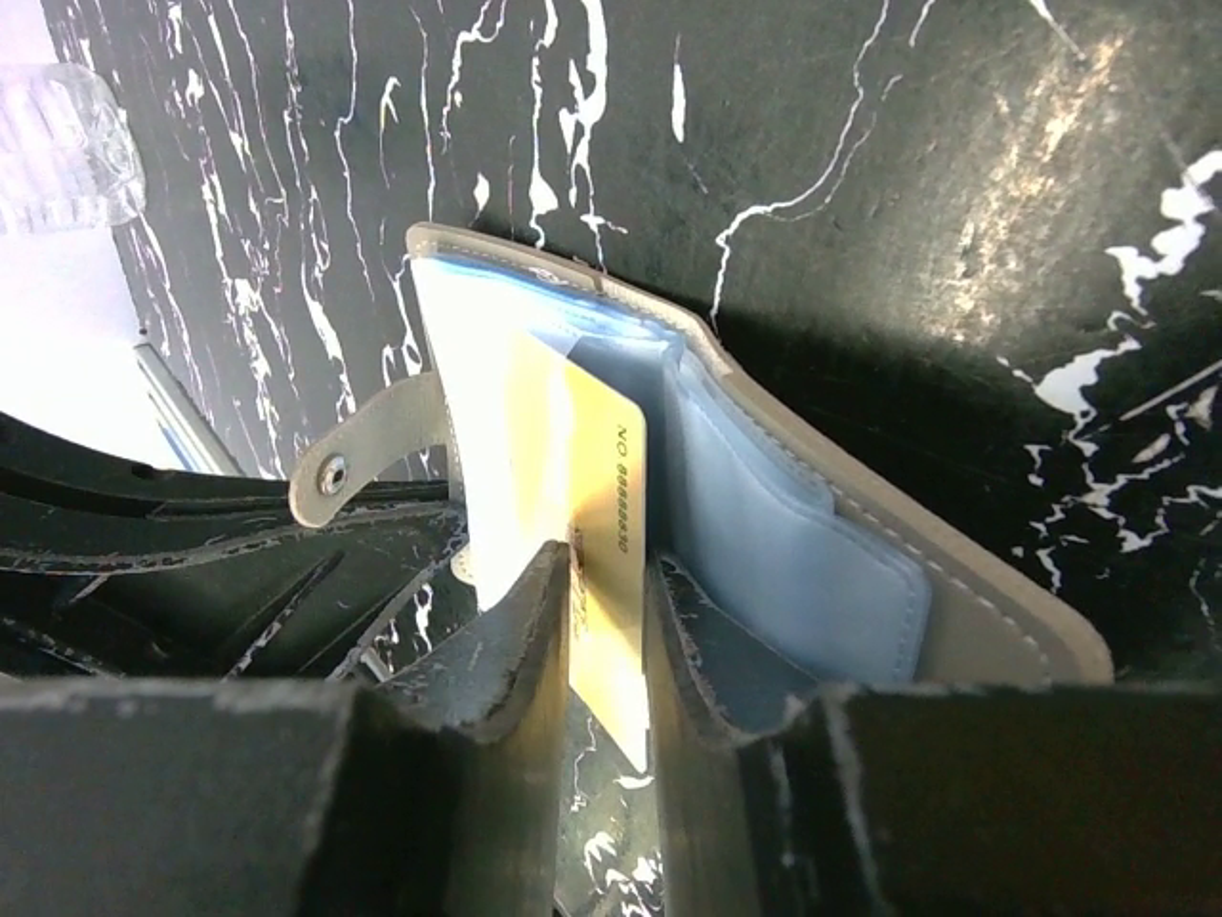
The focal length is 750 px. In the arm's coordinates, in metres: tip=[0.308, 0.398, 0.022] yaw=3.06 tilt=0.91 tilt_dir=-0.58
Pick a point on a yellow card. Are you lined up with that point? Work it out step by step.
Yellow card: at (575, 430)
Going straight down, the gripper lands at: (609, 564)
Offset right in the picture ≈ -0.005 m
Offset up in the picture ≈ 0.029 m
Picture right, in the arm's axes = (cos(yaw), sin(yaw)) = (cos(3.06), sin(3.06)) = (-0.997, 0.082)
Picture up, in the arm's axes = (-sin(yaw), cos(yaw)) = (-0.082, -0.997)
Move = offset right * picture right + offset up * picture up = -0.005 * (-0.997, 0.082) + 0.029 * (-0.082, -0.997) = (0.003, -0.029) m
New position = tip + move = (0.308, 0.398) + (0.003, -0.029) = (0.311, 0.369) m
Length of the move = sqrt(0.003^2 + (-0.029)^2) = 0.029 m
Lined up (within 0.02 m)? 0.029 >= 0.02, so no
